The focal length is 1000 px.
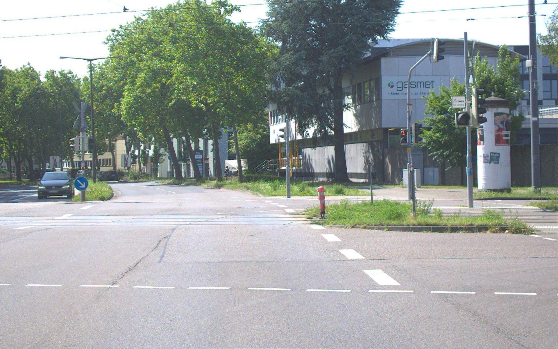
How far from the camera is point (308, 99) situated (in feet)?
211

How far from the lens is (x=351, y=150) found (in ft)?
226

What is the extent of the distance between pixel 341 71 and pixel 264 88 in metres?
8.56

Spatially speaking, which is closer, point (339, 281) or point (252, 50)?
point (339, 281)

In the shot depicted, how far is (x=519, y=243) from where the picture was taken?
56.4 ft

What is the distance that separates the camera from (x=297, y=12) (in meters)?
66.0

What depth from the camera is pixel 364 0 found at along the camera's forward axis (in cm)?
6671

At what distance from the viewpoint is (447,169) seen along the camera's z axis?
6129 cm

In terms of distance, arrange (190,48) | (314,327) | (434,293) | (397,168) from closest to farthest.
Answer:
(314,327) → (434,293) → (190,48) → (397,168)

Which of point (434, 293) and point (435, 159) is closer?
point (434, 293)

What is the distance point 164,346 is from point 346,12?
191 feet

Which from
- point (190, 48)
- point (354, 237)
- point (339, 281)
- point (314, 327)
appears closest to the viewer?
point (314, 327)

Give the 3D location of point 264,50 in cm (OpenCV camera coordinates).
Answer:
(-77, -750, 6237)

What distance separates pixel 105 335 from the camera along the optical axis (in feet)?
28.5

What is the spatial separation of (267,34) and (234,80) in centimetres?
736

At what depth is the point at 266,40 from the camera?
62762 millimetres

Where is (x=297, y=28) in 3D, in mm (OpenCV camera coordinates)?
(1344, -9349, 65688)

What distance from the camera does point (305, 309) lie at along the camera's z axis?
10.1 metres

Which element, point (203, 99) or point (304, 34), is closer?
point (304, 34)

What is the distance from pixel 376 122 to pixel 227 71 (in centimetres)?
1404

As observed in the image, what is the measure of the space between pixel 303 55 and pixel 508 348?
5782cm

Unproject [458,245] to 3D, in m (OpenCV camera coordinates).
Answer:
(3.10, 1.26, 17.03)

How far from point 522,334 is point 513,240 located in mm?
9419
